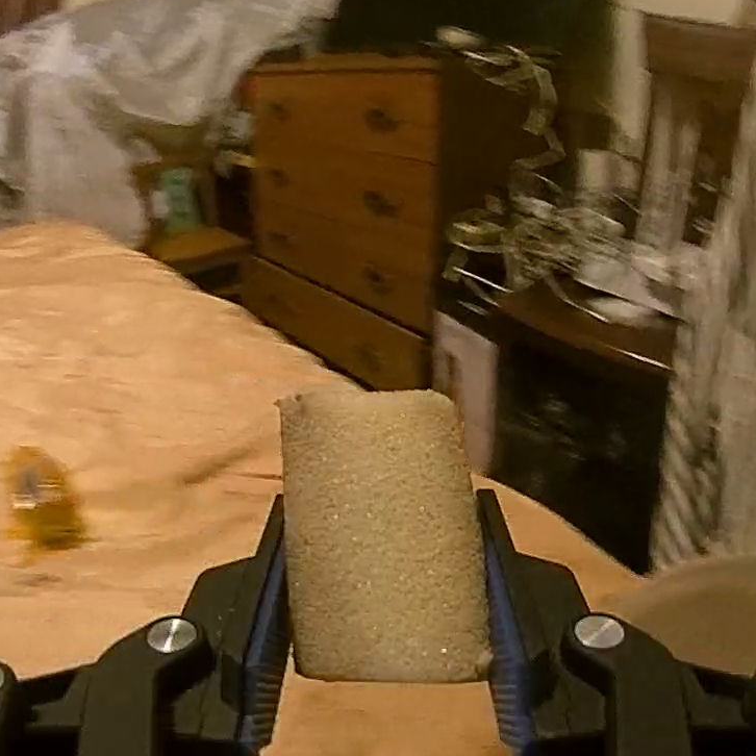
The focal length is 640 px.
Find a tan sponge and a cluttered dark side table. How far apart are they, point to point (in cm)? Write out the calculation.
Tan sponge: pixel (379, 538), depth ≈ 9.5 cm
Cluttered dark side table: pixel (570, 341), depth ≈ 96.7 cm
Difference across the image ≈ 29.3 cm
Depth difference = 96.7 − 9.5 = 87.2 cm
Distance = √(difference across the image² + depth difference²) = √(29.3² + 87.2²) = 92.0 cm
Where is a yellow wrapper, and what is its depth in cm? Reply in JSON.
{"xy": [39, 497], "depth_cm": 39.5}
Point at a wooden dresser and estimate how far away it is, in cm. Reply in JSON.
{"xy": [351, 195], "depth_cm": 148.0}
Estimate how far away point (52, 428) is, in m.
0.541
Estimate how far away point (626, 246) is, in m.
1.078
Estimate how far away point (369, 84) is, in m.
1.316
